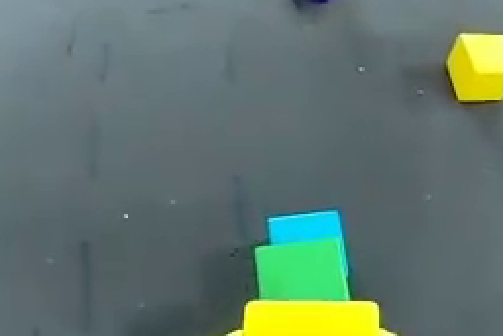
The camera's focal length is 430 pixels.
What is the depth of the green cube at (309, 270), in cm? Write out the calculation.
Physical span ≈ 2.9 cm
Edges: (257, 270), (343, 270)
Apparent span = 343 - 257 = 86 px
Depth = focal length * physical span / apparent span = 430 * 2.9 / 86 = 14.5 cm
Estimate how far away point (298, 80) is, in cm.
25.0
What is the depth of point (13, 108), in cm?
23.8
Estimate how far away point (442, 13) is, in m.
0.280
